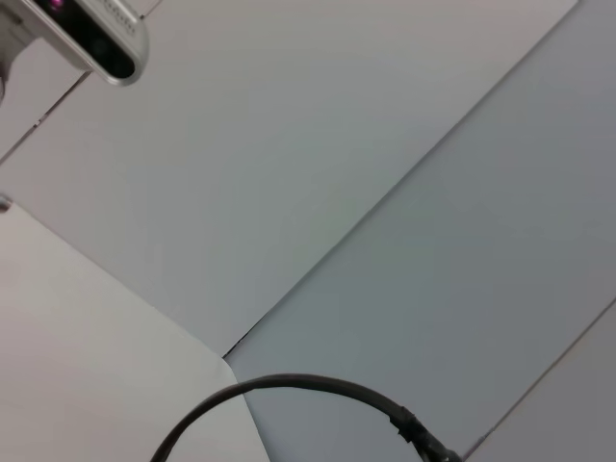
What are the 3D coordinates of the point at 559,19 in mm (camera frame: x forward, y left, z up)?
(806, -336, 291)

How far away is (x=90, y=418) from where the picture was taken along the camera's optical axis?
1.500 feet

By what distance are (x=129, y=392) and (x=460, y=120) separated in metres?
0.584

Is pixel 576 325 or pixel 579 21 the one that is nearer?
pixel 576 325

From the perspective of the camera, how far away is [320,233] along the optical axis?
2.796 ft

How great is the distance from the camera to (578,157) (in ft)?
2.235

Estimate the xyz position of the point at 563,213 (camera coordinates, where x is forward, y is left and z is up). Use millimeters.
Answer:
(650, -275, 21)

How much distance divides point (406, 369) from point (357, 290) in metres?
0.156

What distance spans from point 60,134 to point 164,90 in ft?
0.433

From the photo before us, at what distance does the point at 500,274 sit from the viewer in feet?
2.147

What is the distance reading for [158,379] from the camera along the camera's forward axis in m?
0.621

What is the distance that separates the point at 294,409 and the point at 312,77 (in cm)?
42.7

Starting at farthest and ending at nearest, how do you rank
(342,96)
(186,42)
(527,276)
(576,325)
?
(342,96), (186,42), (527,276), (576,325)

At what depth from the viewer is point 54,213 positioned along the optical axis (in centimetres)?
72.5

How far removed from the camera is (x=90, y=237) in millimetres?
749

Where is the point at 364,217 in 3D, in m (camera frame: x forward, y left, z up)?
(0.867, -0.074, 0.023)

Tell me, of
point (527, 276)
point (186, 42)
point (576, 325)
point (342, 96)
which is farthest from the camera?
point (342, 96)

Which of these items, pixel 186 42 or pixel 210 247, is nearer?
pixel 186 42

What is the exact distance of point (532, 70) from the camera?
81.4cm

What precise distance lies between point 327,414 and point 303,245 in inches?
10.01

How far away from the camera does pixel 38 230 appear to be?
69.8cm

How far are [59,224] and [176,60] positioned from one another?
25.1 cm

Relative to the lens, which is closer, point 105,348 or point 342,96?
point 105,348
